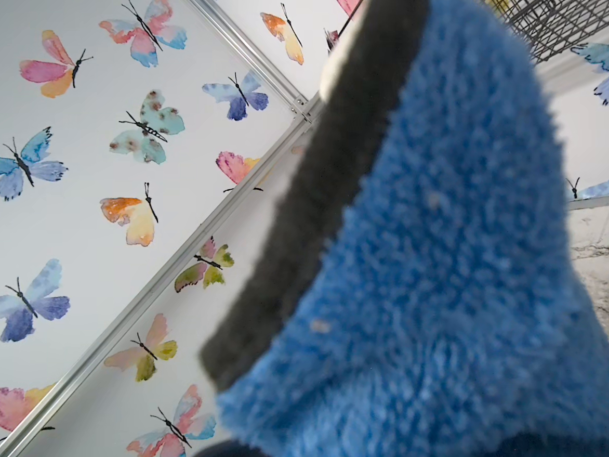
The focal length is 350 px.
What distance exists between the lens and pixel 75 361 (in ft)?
2.48

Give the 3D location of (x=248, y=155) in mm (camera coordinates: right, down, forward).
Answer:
(-119, -159, 856)

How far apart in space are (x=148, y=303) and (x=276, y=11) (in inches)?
22.77

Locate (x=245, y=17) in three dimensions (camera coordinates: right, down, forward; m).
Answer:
(-0.117, -0.418, 0.780)

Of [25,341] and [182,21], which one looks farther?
[182,21]

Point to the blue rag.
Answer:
(446, 264)

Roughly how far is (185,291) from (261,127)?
38.1 cm

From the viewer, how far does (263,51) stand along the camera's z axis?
82.7 centimetres

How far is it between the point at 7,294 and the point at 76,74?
40.0 cm

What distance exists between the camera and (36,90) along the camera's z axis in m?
0.78

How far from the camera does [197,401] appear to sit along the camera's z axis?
0.80 metres

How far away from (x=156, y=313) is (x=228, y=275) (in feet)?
0.49

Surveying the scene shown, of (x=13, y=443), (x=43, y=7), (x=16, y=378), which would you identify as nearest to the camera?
(x=13, y=443)

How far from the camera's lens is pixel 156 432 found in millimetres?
776

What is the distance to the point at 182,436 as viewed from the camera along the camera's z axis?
787mm

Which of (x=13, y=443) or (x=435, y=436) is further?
(x=13, y=443)

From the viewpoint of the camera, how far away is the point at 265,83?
86.7 cm

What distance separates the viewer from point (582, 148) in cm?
43.3
